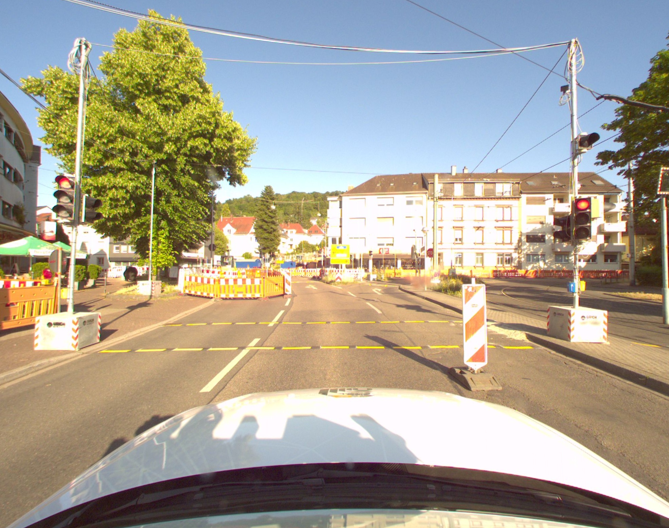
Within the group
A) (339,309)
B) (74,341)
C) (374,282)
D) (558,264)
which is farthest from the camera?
(558,264)

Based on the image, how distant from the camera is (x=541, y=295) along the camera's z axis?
1778 centimetres

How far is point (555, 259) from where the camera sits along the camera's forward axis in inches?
1802

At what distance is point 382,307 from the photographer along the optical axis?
1197cm

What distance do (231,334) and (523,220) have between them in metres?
49.3

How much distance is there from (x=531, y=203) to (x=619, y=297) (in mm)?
34184

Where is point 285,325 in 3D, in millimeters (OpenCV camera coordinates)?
(-1258, 1583, 8509)

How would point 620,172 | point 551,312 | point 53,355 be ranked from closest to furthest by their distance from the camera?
point 53,355 → point 551,312 → point 620,172

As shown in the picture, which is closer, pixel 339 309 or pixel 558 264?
pixel 339 309

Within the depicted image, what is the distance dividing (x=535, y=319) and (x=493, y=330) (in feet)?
7.55

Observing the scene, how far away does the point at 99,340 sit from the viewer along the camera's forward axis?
6.91m

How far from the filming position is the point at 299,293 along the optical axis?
62.1 feet

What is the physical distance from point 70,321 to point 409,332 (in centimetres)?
677

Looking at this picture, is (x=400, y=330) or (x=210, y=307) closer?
(x=400, y=330)

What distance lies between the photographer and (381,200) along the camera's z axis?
161 feet

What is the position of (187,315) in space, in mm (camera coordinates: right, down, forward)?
(-4916, 1688, 11056)

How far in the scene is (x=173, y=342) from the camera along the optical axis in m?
6.89

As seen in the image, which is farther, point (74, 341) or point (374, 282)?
point (374, 282)

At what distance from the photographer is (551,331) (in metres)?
6.74

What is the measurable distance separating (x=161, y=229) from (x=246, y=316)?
992 centimetres

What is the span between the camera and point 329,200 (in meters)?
51.2

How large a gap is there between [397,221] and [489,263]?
14.4 metres

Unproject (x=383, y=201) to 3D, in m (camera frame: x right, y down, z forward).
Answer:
(7.33, -9.26, 48.94)
